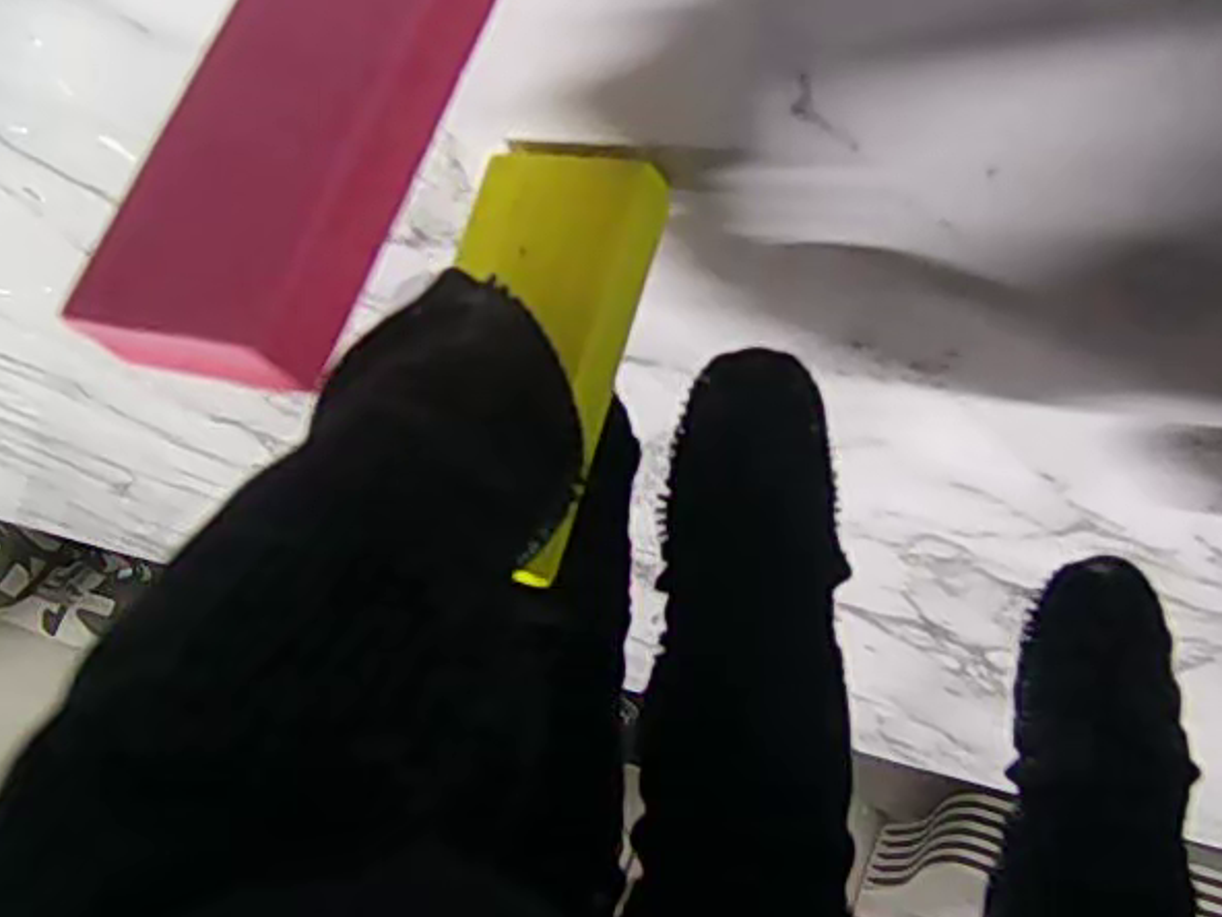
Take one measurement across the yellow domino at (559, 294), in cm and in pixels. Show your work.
Actual size ≈ 1.8 cm
Edge pixels: (457, 263), (633, 317)
Size in pixels = √((633 − 457)² + (317 − 263)²) = 184 px
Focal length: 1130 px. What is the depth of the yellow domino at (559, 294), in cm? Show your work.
Depth = focal length × actual size / size in pixels = 1130 × 1.8 / 184 = 11.1 cm
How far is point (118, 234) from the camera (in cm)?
7.9
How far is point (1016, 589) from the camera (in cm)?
21.2
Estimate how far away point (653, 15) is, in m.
0.095
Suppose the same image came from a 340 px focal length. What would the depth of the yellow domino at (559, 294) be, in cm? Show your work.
Depth = focal length × actual size / size in pixels = 340 × 1.8 / 184 = 3.3 cm
